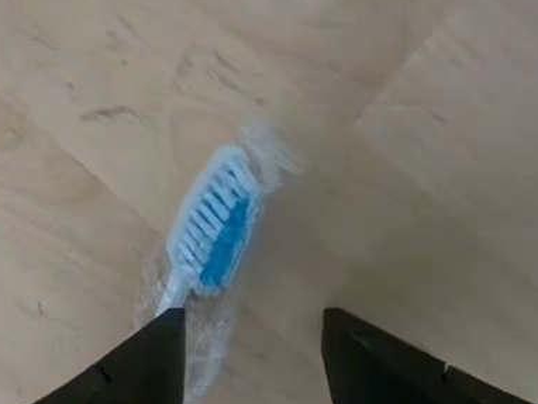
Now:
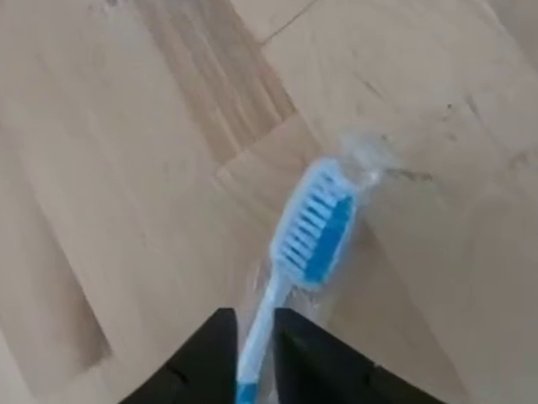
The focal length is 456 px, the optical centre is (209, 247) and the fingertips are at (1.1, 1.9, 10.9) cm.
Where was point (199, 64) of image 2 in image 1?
out of view
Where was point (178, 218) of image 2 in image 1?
out of view
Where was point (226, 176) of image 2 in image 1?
out of view
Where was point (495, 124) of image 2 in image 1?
[151, 36]
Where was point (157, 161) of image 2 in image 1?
out of view
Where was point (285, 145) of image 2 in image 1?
out of view
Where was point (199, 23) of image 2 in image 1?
out of view
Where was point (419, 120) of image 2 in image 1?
[91, 56]
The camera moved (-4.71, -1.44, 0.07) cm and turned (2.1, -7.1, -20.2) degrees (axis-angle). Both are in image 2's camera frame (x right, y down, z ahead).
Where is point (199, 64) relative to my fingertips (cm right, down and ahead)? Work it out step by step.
In image 1: out of view, so can't triangulate
Depth by eye ≈ 12.9 cm
Right of the camera = (x - centre x) × depth / focal length = (199 - 209) × 12.9 / 456 = -0.3 cm
Down from the camera = (y - centre y) × depth / focal length = (64 - 247) × 12.9 / 456 = -5.2 cm
Offset = (right, down, depth) - fingertips = (-0.3, -5.2, 12.9) - (1.1, 1.9, 10.9) = (-1.4, -7.1, 2.0) cm
Would closing now pinch that exact spot? no
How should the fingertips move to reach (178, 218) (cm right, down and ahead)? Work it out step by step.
In image 1: out of view, so can't triangulate
Depth by eye ≈ 13.8 cm
Right of the camera = (x - centre x) × depth / focal length = (178 - 209) × 13.8 / 456 = -0.9 cm
Down from the camera = (y - centre y) × depth / focal length = (218 - 247) × 13.8 / 456 = -0.9 cm
Offset = (right, down, depth) - fingertips = (-0.9, -0.9, 13.8) - (1.1, 1.9, 10.9) = (-2.0, -2.8, 2.9) cm
Would closing now pinch that exact spot? no
